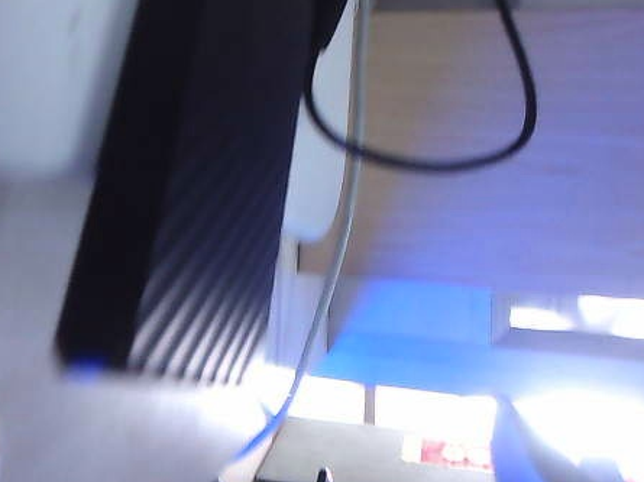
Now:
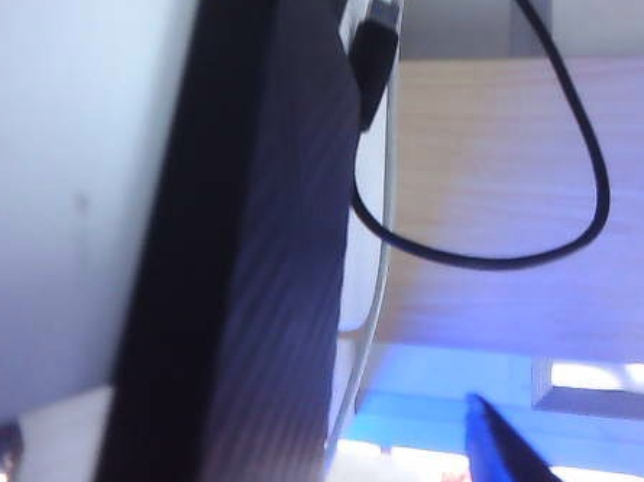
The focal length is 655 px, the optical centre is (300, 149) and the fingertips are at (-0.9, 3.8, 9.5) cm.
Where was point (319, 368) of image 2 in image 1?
[265, 227]
